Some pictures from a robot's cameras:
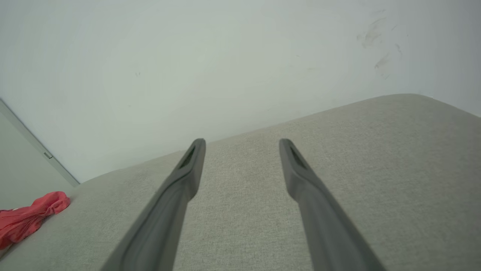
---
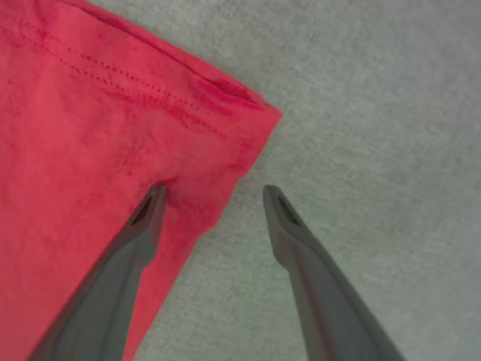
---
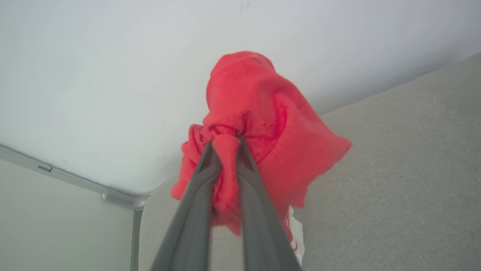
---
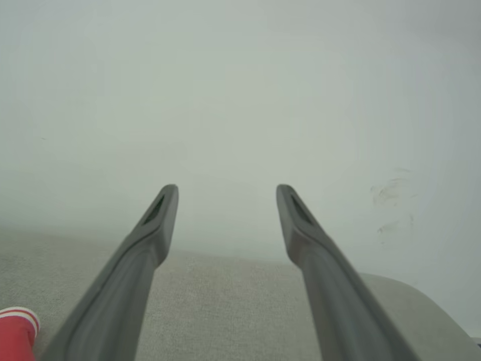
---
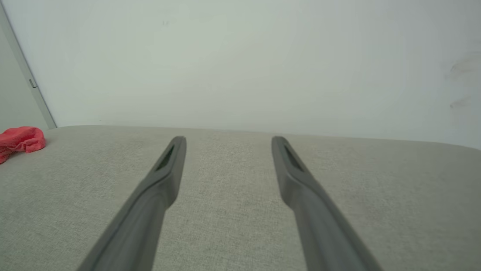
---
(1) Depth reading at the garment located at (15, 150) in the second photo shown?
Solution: 9.6 centimeters
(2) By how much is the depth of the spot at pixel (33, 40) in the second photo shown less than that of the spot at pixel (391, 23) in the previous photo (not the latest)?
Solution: 40.8 centimeters
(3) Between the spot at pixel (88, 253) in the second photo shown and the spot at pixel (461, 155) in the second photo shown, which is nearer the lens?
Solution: the spot at pixel (88, 253) in the second photo shown
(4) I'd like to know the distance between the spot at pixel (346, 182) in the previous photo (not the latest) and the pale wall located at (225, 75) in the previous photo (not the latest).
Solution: 36.6 centimeters
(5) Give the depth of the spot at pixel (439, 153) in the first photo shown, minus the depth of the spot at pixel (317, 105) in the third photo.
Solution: -40.2 centimeters
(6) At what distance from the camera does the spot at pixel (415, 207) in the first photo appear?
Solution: 19.2 centimeters
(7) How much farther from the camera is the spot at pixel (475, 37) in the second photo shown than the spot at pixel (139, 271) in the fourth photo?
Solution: 7.3 centimeters
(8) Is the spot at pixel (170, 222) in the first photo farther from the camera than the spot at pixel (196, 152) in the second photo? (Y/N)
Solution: N
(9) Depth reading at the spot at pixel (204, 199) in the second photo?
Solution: 12.3 centimeters
